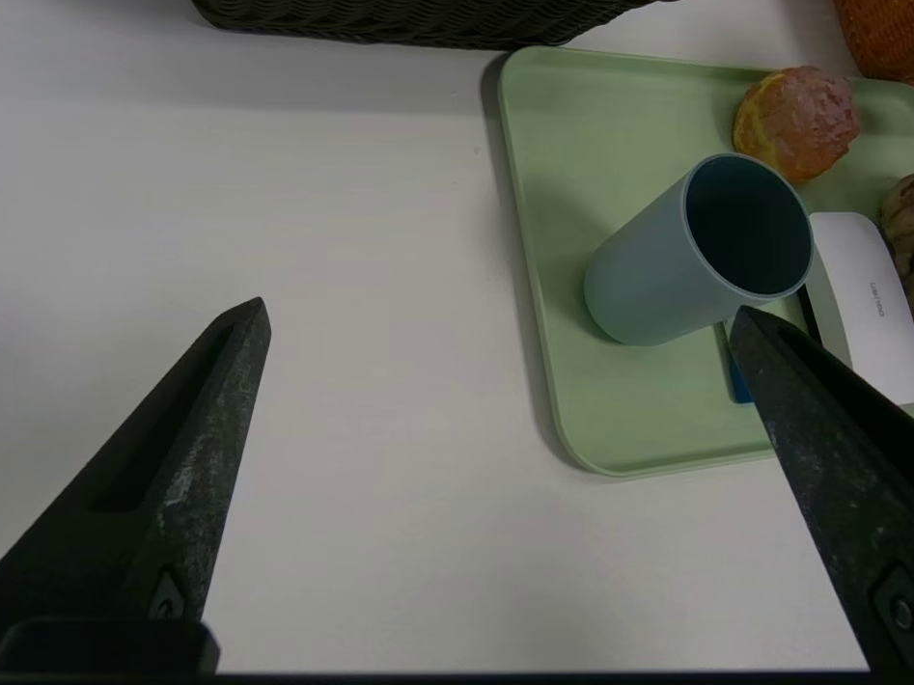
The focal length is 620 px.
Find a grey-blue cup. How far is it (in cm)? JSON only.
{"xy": [679, 271], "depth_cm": 27.8}
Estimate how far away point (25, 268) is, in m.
0.28
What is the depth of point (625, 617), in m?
0.32
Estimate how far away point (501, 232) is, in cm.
36.3
